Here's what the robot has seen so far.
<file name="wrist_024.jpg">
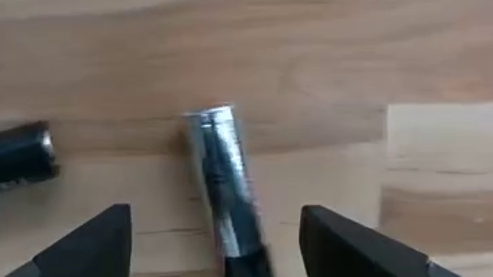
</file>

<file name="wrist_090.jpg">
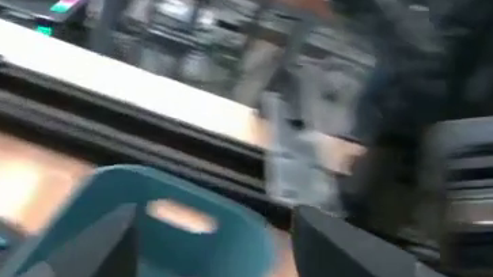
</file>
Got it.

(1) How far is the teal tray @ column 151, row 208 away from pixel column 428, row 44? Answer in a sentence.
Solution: The Euclidean distance from the teal tray @ column 151, row 208 to pixel column 428, row 44 measures 7.5 in.
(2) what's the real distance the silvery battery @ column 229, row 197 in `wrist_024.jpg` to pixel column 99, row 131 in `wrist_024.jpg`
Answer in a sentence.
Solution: A string stretched from the silvery battery @ column 229, row 197 in `wrist_024.jpg` to pixel column 99, row 131 in `wrist_024.jpg` would measure 1.4 in.
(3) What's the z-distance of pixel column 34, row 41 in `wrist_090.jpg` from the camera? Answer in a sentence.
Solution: Pixel column 34, row 41 in `wrist_090.jpg` appears at a camera distance of 16.6 in.
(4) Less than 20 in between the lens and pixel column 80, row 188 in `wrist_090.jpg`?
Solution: Yes
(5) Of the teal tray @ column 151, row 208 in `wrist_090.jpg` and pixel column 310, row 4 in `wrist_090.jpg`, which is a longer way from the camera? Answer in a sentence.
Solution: Given the teal tray @ column 151, row 208 in `wrist_090.jpg` and pixel column 310, row 4 in `wrist_090.jpg`, the farther one from the lens is pixel column 310, row 4 in `wrist_090.jpg`.
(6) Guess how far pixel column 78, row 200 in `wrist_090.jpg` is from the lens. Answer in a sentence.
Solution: From where the picture was taken, pixel column 78, row 200 in `wrist_090.jpg` is about 8.0 in away.
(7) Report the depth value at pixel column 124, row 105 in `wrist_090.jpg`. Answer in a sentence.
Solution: The camera sees pixel column 124, row 105 in `wrist_090.jpg` at a depth of 14.5 in.
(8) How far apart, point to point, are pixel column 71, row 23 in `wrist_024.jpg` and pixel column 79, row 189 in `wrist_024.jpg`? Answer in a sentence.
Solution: Between pixel column 71, row 23 in `wrist_024.jpg` and pixel column 79, row 189 in `wrist_024.jpg`, the distance is 1.6 in.
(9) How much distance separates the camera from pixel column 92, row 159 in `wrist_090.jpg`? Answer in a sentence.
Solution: Pixel column 92, row 159 in `wrist_090.jpg` has a depth from the camera of 12.3 in.
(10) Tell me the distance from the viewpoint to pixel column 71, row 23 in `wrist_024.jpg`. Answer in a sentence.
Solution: Pixel column 71, row 23 in `wrist_024.jpg` has a depth from the camera of 4.0 in.
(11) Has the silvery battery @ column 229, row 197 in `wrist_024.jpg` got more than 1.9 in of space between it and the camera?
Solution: Yes
